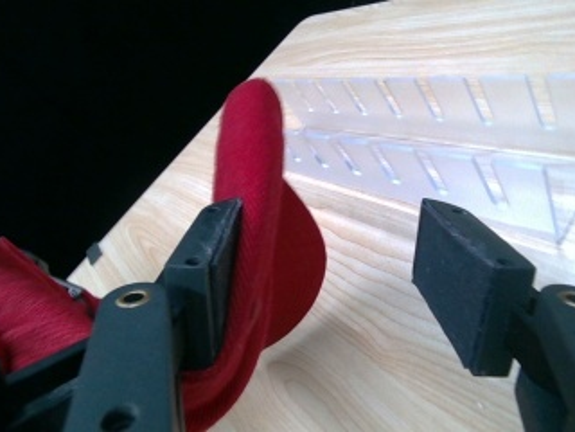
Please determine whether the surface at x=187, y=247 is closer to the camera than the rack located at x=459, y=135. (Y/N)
Y
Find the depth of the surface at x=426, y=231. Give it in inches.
~4.0 in
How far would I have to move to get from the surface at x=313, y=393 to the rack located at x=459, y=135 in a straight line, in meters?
~0.219 m
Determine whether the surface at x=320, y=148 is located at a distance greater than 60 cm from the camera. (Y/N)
N
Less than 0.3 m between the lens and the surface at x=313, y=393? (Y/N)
Y
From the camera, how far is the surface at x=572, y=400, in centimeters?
~5.3 cm
